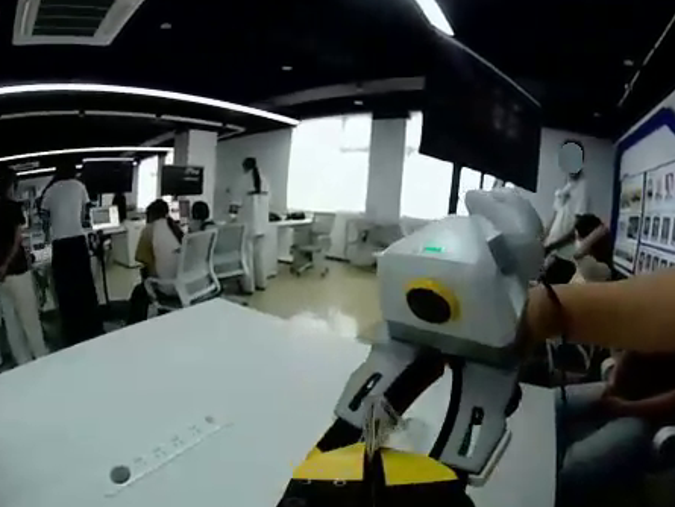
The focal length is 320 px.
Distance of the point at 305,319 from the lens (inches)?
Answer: 120.5 in
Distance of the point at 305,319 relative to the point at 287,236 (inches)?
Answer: 84.9 in
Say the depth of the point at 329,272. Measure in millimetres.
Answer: 4977 mm
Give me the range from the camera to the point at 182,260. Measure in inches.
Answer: 88.5 in
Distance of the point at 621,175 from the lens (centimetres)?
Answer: 293.0 cm
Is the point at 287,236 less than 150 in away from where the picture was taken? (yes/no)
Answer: No
